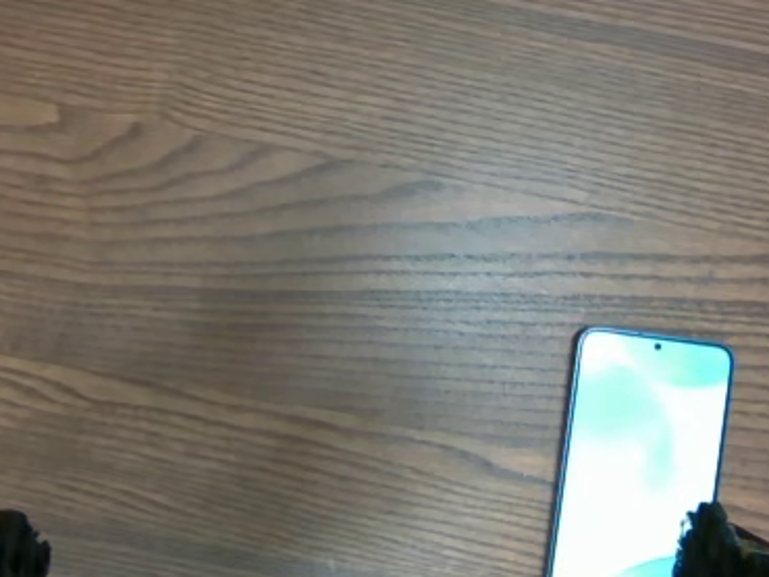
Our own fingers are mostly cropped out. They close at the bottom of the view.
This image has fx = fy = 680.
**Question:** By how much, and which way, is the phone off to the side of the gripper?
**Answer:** 5.3 inches to the right

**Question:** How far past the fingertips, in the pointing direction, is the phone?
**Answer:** 8.0 inches

